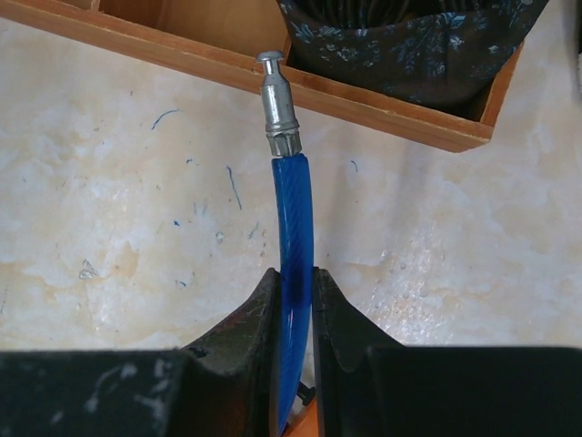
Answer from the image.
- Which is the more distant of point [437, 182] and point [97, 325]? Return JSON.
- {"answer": "point [97, 325]"}
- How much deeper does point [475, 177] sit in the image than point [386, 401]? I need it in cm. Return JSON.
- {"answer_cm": 17}
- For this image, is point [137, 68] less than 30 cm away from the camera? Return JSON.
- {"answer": true}
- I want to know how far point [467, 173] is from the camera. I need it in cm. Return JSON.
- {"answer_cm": 20}
